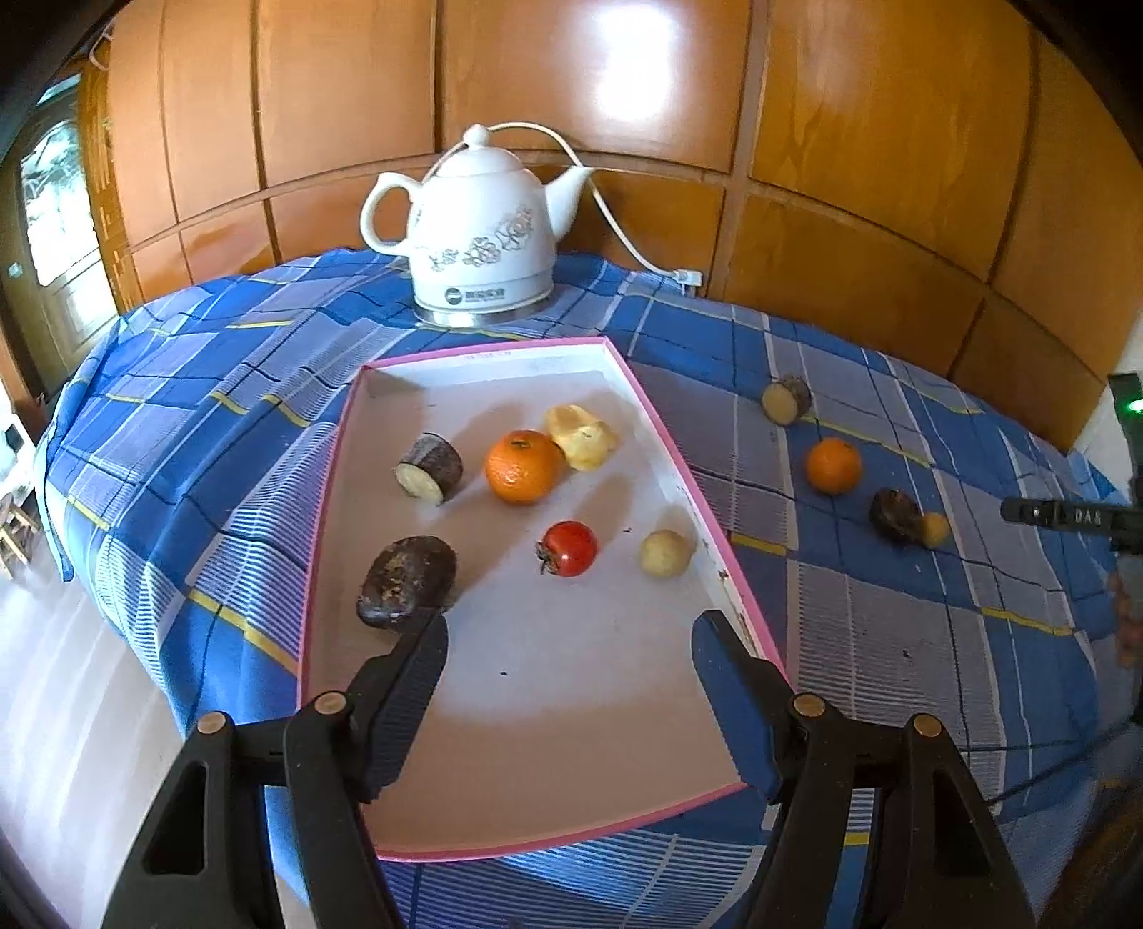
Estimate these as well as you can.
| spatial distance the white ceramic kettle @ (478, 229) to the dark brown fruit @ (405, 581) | 31 cm |
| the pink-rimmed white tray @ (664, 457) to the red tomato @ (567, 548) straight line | 8 cm |
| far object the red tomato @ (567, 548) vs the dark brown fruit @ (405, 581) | the red tomato |
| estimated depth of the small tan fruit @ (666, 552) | 20 cm |
